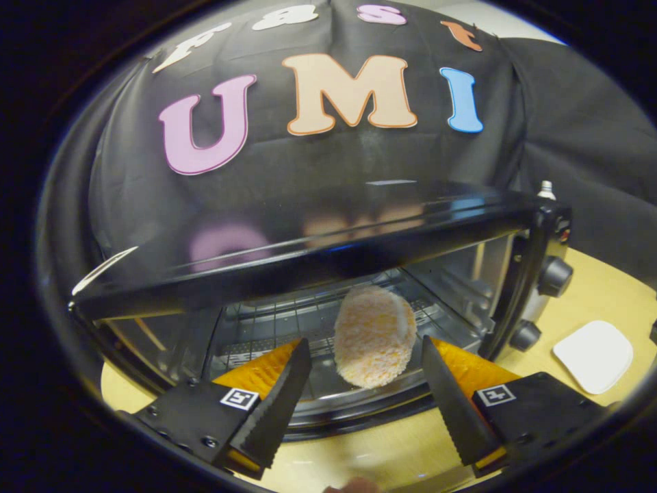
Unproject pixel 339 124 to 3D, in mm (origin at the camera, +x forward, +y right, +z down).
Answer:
(488, 12, -353)

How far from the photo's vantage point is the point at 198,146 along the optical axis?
451mm

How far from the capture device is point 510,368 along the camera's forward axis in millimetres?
146

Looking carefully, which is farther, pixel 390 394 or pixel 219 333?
pixel 219 333

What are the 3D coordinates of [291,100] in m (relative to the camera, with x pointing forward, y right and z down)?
(0.442, -0.114, -0.414)

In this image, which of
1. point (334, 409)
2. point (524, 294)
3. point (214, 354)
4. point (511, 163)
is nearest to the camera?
point (524, 294)

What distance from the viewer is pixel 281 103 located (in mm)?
442

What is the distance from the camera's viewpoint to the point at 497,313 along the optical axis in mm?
129

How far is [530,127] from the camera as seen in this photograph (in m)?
0.493

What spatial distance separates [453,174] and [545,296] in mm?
618

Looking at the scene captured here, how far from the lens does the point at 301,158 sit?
0.513 metres

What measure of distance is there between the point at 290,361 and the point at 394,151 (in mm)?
601

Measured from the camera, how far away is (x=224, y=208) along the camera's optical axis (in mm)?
530

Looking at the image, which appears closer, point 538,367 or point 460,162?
point 538,367

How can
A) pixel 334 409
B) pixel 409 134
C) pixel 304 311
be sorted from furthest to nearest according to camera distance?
pixel 409 134 > pixel 304 311 > pixel 334 409

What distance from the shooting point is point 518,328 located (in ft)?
0.399

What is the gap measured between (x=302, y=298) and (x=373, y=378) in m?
0.177

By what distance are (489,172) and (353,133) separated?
52.5 cm

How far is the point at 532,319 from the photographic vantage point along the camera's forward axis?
121 millimetres

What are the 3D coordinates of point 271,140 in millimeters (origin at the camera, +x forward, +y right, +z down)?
(481, -151, -294)

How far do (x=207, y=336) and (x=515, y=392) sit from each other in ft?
0.759

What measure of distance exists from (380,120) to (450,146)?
0.250 metres

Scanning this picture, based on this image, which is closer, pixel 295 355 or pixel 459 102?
pixel 295 355
